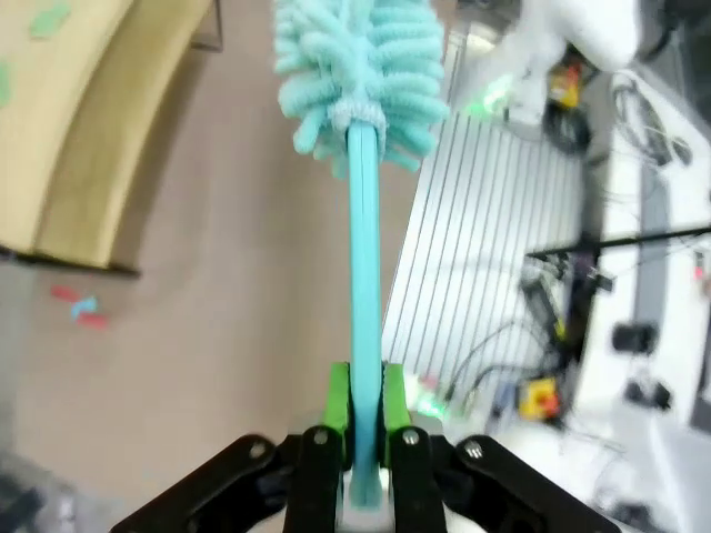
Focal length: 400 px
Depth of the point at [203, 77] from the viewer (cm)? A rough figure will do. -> 59 centimeters
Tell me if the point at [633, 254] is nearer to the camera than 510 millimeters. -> No
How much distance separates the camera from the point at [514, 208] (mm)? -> 895 millimeters
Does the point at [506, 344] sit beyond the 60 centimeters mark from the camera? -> Yes
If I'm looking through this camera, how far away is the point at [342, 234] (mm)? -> 645 millimeters
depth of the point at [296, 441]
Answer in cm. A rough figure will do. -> 11 centimeters
